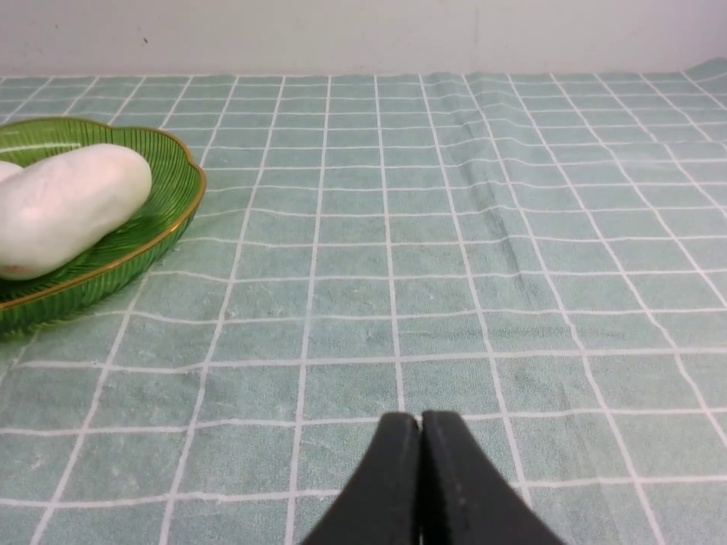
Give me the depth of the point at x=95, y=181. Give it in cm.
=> 42.0cm
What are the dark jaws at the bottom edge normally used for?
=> Gripping and picking things up
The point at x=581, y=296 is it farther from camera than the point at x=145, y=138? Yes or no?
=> no
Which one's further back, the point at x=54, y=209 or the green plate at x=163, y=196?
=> the green plate
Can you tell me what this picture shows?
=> It shows a mostly empty surface covered in a grey-green cloth with white grid lines, with a green dish of smooth whitish objects partly in view on the left and dark gripper tips at the bottom.
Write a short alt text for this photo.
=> A green dish holding pale, rounded items sits at the left of a checked cloth.
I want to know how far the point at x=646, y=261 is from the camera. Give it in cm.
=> 42.3cm
